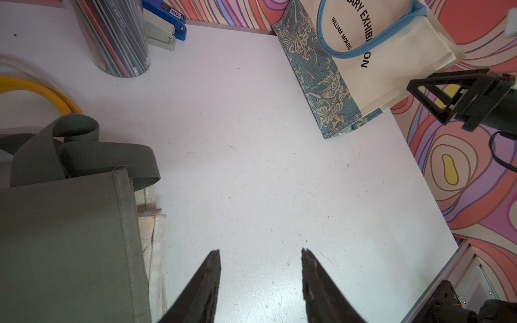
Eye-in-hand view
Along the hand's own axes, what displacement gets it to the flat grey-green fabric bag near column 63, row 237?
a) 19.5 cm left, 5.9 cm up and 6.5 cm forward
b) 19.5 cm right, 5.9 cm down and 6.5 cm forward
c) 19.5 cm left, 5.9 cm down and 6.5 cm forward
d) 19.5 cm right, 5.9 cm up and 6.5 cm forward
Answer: c
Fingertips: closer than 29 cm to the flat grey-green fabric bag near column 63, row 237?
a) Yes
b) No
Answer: a
